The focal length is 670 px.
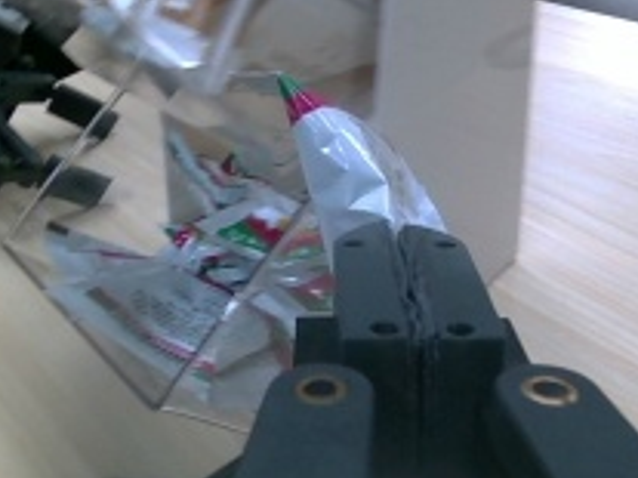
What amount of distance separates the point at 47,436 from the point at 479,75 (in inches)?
9.51

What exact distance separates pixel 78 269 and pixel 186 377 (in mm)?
83

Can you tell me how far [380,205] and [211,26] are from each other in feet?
0.257

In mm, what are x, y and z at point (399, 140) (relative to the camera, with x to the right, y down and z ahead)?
(28, -34, 231)

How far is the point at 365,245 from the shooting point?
0.344 ft

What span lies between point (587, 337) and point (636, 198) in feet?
0.358

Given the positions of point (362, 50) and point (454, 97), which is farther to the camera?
point (454, 97)

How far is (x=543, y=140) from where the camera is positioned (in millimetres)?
422

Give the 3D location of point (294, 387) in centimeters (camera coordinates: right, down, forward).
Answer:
(-0.3, 1.6, 7.2)

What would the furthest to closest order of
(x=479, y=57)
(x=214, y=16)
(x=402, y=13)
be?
(x=479, y=57)
(x=402, y=13)
(x=214, y=16)

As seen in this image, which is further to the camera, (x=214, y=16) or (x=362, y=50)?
(x=362, y=50)

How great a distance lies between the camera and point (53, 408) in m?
0.315

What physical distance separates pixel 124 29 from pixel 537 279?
237 millimetres

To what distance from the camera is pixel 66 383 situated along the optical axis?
326mm

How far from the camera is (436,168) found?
0.256 m

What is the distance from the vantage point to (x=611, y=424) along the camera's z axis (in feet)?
0.211

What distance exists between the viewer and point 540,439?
6.3cm

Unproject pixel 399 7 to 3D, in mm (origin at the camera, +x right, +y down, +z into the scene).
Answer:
(25, -71, 204)

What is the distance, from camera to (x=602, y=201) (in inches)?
14.61

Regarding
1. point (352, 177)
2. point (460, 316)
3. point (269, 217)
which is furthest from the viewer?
point (269, 217)

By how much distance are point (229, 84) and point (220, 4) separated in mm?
20

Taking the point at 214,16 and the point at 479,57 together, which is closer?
the point at 214,16

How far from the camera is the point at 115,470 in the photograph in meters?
0.285
